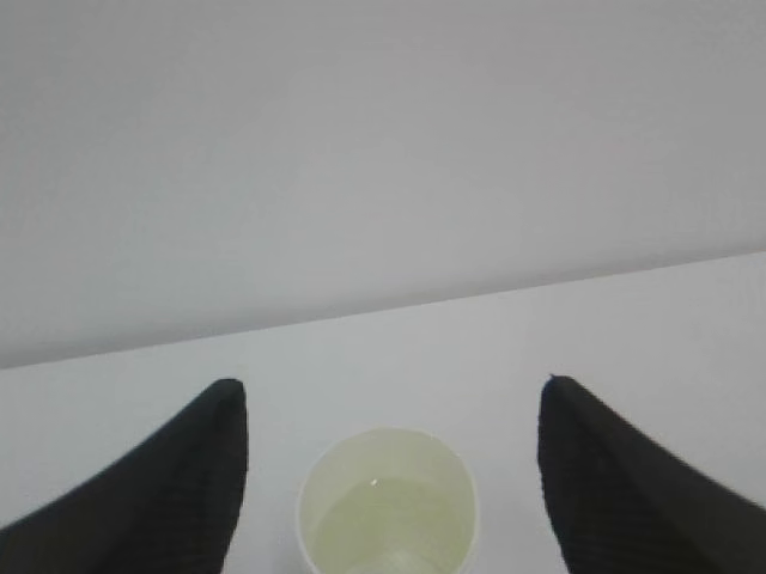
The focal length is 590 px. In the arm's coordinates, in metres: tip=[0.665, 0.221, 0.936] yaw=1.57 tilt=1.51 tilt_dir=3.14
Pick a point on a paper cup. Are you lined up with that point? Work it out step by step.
Paper cup: pixel (385, 504)
Going straight down, the gripper lands: below the image
Offset right in the image ≈ -0.001 m
Offset up in the image ≈ 0.137 m
Image right, in the arm's axes = (cos(yaw), sin(yaw)) = (cos(1.57), sin(1.57)) = (0.001, 1.000)
Image up, in the arm's axes = (-sin(yaw), cos(yaw)) = (-1.000, 0.001)
Move = offset right × image right + offset up × image up = -0.001 × (0.001, 1.000) + 0.137 × (-1.000, 0.001) = (-0.137, -0.001) m
Goal = tip + move = (0.665, 0.221) + (-0.137, -0.001) = (0.528, 0.220) m
Length of the move = √((-0.137)² + (-0.001)²) = 0.137 m
Lined up (within 0.02 m)? 0.137 ≥ 0.02, so no
